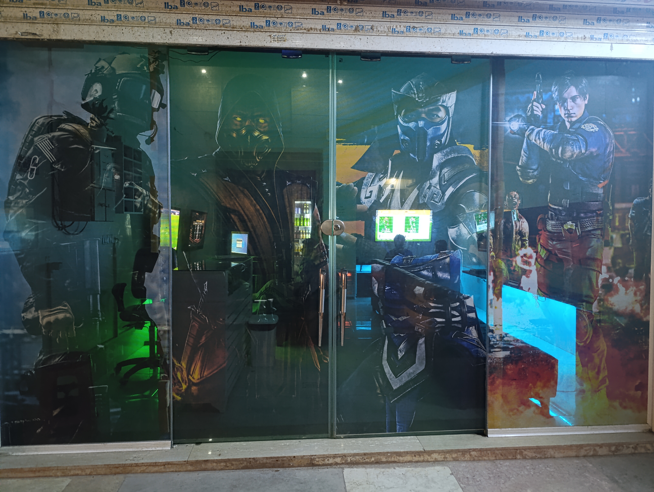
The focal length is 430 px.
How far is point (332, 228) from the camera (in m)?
2.638
